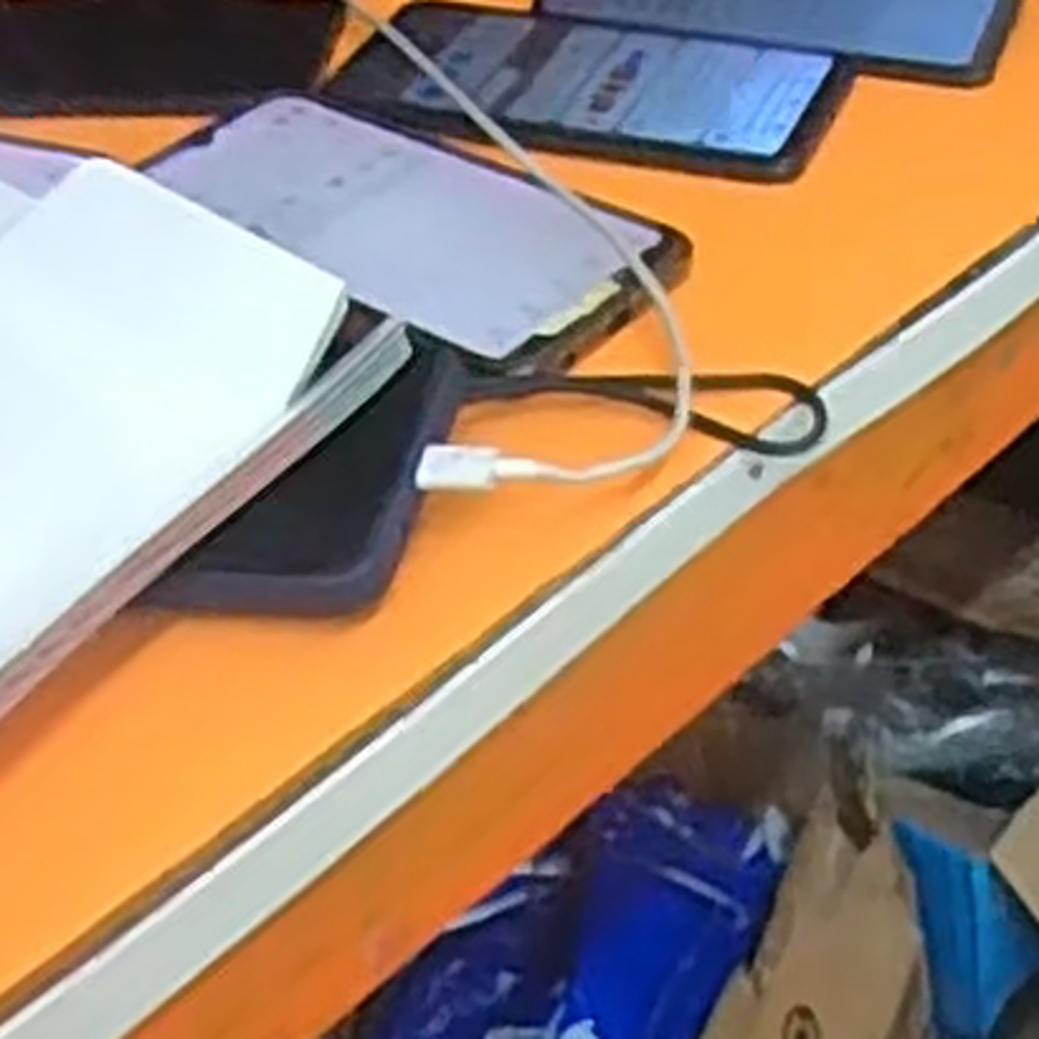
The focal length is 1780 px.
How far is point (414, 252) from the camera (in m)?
0.52
